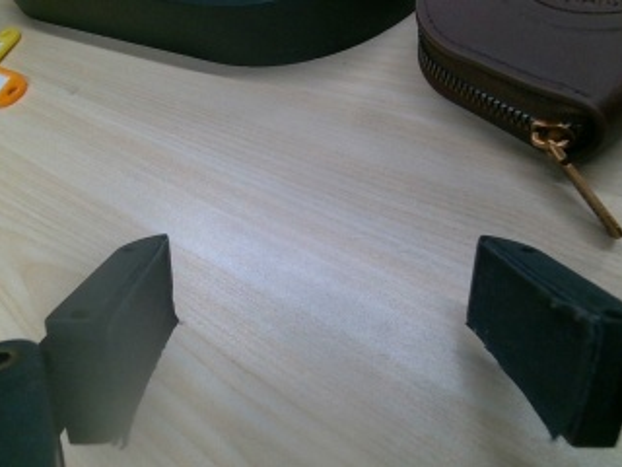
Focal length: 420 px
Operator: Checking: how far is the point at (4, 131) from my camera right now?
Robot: about 0.197m
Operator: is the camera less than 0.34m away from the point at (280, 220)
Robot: yes
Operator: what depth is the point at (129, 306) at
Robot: about 0.070m
